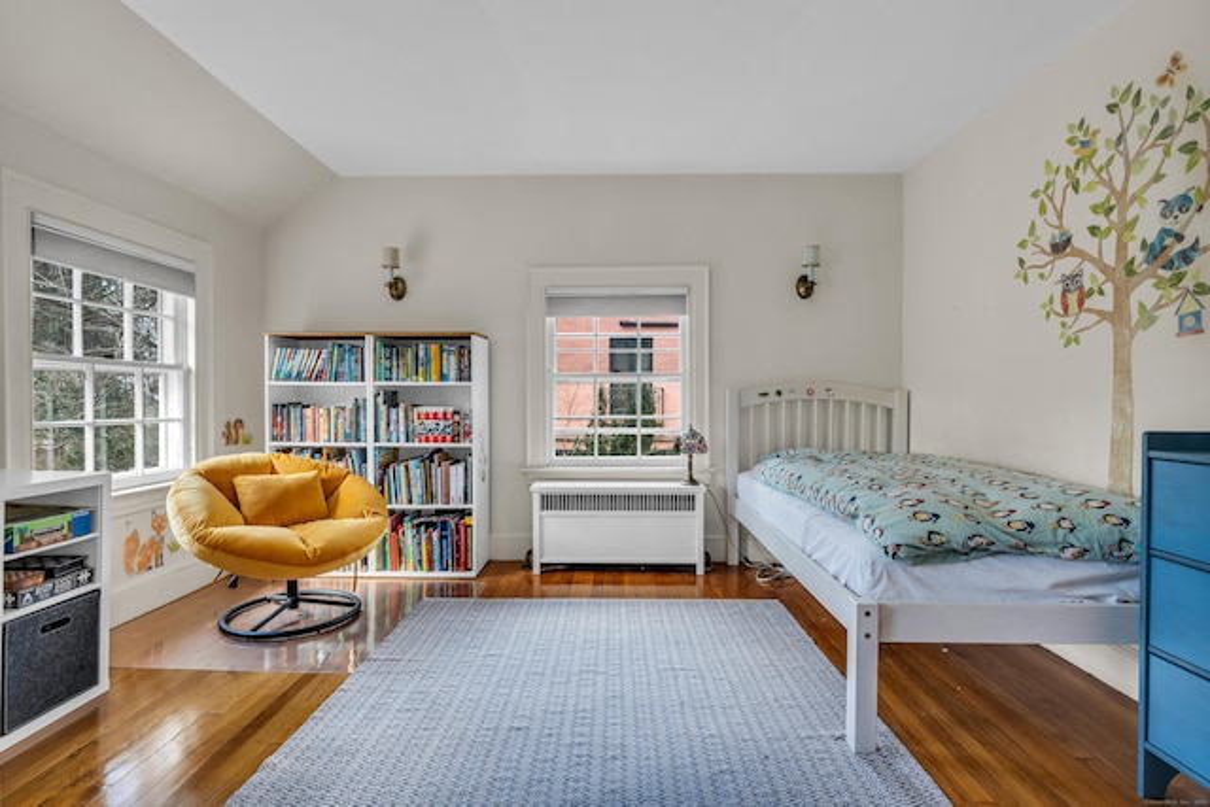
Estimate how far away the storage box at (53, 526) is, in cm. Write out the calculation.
Opposite edges: (4, 528), (92, 531)
Real size ≈ 28.5 cm
Size in the image = sqrt((92 - 4)^2 + (531 - 528)^2) = 88 px
Focal length ≈ 600 px
Depth = focal length * real size / size in the image = 600 * 28.5 / 88 = 194.3 cm
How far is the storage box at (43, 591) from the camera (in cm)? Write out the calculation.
Opposite edges: (6, 585), (91, 583)
Real size ≈ 27.0 cm
Size in the image = sqrt((91 - 6)^2 + (585 - 583)^2) = 85 px
Depth = focal length * real size / size in the image = 600 * 27.0 / 85 = 190.6 cm
